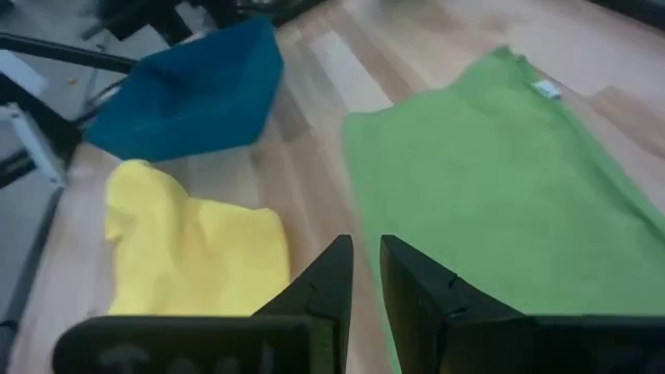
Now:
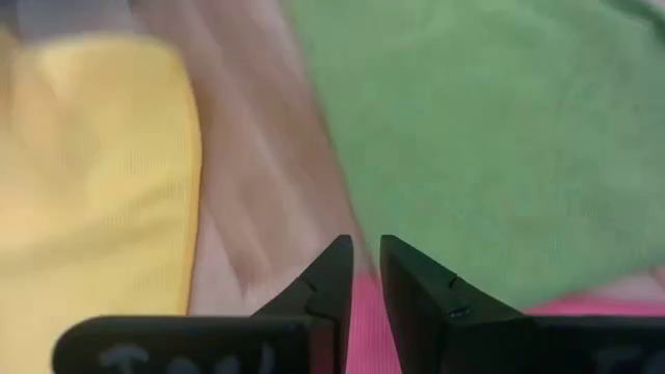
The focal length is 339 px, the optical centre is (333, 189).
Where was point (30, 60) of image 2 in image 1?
[193, 211]
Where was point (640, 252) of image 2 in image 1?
out of view
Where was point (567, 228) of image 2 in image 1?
out of view
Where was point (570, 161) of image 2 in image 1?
hidden
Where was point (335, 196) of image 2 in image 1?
[375, 335]
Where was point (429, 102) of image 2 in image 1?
[452, 264]
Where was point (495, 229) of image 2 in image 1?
out of view
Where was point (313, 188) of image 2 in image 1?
[361, 326]
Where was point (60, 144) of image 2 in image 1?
[205, 272]
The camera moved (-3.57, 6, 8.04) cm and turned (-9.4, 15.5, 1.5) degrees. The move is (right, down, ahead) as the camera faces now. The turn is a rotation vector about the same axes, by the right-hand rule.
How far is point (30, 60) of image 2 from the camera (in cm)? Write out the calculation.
In image 1: (193, 211)
Lens distortion: small
Without the rotation = (193, 211) rotated by (9.4, -15.5, -1.5) degrees = (68, 160)
Shift in y = 160 - 60 = 100 px
Pixels from centre = 160 - 189 = -29 px
Depth = (focal length × move down - pixels from centre × move ahead) / shift = (339 × 6 - (-29) × 8.04) / 100 = (2034 - (-233.16)) / 100 = 2267.16 / 100 = 22.7 cm
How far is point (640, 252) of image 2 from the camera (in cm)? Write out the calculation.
In image 1: out of view, so can't triangulate
Estimated depth ≈ 14.1 cm
